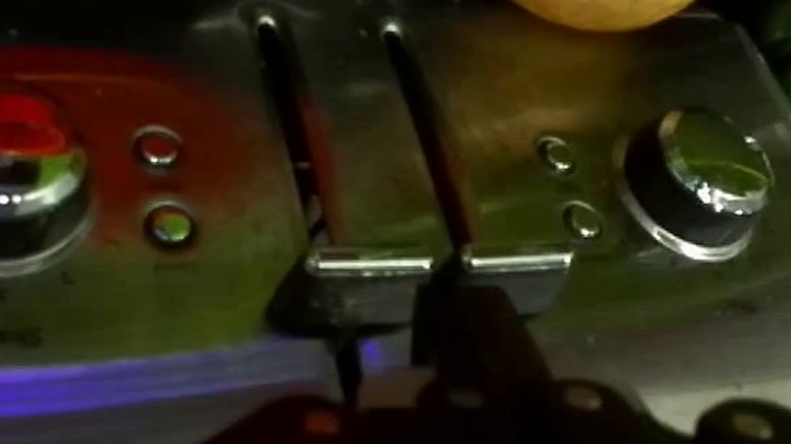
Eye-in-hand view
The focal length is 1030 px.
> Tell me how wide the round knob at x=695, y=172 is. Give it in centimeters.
Width-wise, the round knob at x=695, y=172 comes in at 3.6 centimetres.
